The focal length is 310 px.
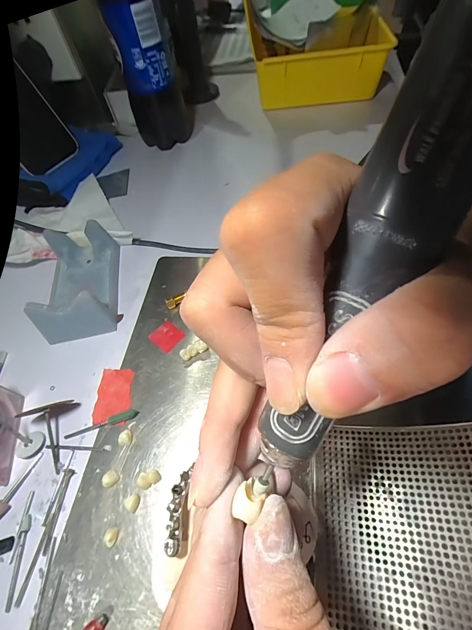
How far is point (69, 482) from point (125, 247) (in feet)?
0.720

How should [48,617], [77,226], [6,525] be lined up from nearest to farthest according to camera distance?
[48,617], [6,525], [77,226]

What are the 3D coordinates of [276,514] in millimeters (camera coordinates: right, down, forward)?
(13, 65, 100)

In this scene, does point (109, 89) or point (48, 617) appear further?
point (109, 89)

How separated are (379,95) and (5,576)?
2.094 feet

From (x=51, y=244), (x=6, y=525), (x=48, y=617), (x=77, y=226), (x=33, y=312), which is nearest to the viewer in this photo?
(x=48, y=617)

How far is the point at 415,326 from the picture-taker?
0.205ft

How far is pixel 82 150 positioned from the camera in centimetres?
41.2

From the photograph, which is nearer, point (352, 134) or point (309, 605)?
point (309, 605)

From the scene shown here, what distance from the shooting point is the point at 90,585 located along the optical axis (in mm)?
175

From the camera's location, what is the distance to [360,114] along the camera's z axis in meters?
0.461

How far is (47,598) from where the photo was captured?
173mm

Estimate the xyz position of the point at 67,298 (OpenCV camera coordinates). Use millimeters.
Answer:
(-156, -15, 284)

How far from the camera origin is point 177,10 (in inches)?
16.87

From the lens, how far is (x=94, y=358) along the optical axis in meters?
0.254

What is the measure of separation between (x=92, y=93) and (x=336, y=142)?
0.350m

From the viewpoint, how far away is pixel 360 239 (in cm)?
7.5

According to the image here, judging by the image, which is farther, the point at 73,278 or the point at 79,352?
the point at 73,278

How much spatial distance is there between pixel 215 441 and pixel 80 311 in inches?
7.50

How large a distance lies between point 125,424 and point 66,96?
1.542ft

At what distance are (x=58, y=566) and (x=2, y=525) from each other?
4.8cm

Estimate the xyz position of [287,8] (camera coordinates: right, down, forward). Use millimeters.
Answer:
(77, -454, 453)

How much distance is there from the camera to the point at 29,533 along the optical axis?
191mm
